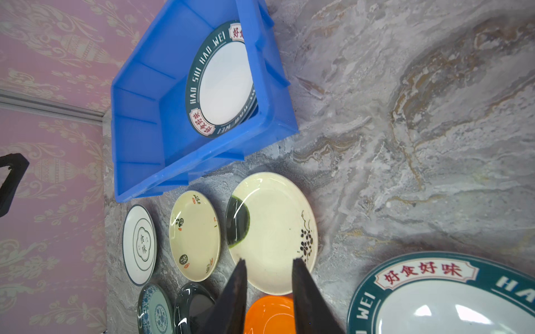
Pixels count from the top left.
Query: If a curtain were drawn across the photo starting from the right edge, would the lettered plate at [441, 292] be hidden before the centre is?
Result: yes
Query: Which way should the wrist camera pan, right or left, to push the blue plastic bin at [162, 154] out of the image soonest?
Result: right
